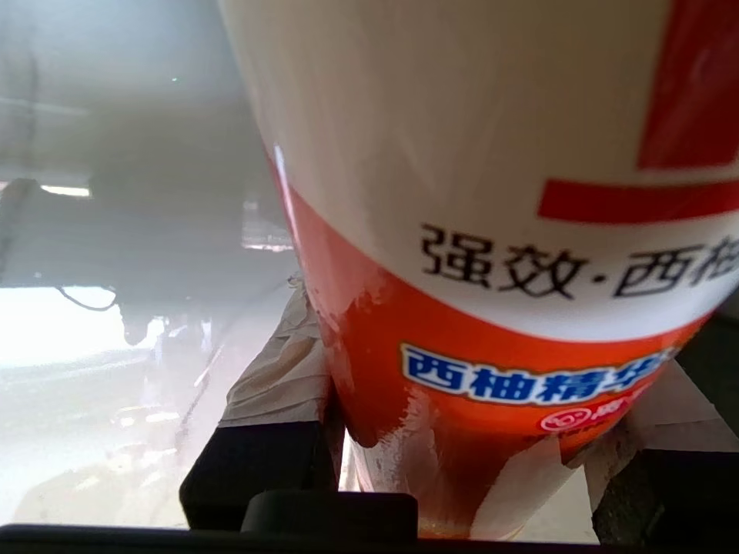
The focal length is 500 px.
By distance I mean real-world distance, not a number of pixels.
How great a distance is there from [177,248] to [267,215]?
0.214 ft

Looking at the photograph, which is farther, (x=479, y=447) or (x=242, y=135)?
(x=242, y=135)

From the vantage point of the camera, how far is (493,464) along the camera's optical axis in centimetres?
7.9

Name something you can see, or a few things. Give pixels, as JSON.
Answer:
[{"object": "orange-and-white detergent bottle", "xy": [533, 193]}]

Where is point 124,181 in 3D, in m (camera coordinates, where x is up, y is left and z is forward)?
(0.060, 0.155, 0.329)

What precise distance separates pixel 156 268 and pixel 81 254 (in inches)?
1.73

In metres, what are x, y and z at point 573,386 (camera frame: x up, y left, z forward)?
(-0.015, -0.027, 0.064)

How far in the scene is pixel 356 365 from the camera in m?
0.076

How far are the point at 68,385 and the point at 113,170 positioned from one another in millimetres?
150

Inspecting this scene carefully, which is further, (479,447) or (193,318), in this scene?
(193,318)

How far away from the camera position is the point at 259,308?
38.9 cm

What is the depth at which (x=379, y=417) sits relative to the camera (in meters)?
0.082

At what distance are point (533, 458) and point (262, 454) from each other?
0.045 m

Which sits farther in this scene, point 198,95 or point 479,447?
point 198,95

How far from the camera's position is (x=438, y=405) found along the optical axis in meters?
0.071

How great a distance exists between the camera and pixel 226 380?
39.7 centimetres

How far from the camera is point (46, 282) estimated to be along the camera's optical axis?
329mm

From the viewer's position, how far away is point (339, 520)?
6.6 centimetres
